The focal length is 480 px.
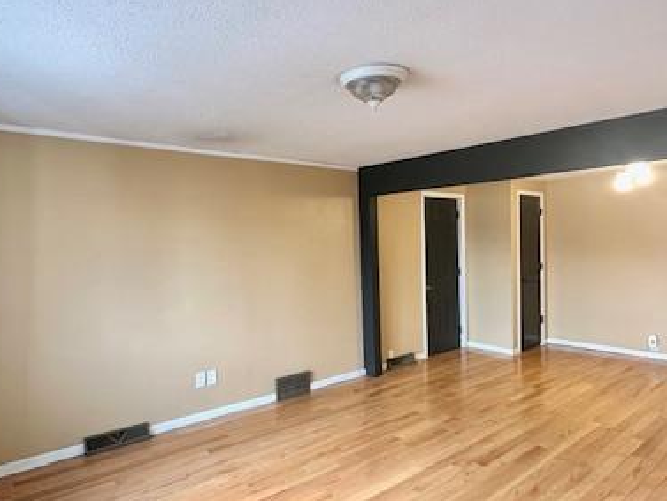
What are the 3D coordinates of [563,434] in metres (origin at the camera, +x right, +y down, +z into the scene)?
(1.59, 1.30, 3.60)

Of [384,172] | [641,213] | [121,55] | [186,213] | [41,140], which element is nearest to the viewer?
[121,55]

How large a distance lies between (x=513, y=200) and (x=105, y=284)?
4.66 meters

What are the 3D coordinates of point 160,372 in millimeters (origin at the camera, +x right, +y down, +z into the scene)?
(-1325, 920, 3528)

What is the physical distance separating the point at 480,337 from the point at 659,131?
145 inches

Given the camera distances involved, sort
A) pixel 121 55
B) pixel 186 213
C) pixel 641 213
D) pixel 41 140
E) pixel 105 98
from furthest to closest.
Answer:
pixel 641 213 → pixel 186 213 → pixel 41 140 → pixel 105 98 → pixel 121 55

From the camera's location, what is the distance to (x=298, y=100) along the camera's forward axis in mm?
2552

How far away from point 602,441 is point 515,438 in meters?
0.55

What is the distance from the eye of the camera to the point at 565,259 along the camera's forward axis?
632 centimetres

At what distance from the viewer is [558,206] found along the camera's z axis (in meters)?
6.33

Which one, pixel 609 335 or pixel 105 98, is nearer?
pixel 105 98

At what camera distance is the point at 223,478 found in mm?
2884

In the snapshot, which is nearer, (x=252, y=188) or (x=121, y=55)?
(x=121, y=55)

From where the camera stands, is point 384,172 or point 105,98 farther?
point 384,172

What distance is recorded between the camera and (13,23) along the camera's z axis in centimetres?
153

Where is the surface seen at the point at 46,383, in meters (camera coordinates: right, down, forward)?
(-1.89, 0.87, 2.99)

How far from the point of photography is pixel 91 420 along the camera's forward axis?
3180 mm

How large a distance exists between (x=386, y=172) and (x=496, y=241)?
2.09 m

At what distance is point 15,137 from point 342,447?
9.73 feet

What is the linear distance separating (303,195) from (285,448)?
2.24 m

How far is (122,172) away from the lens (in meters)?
3.32

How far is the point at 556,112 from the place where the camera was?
3.01 meters

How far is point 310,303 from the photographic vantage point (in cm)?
458
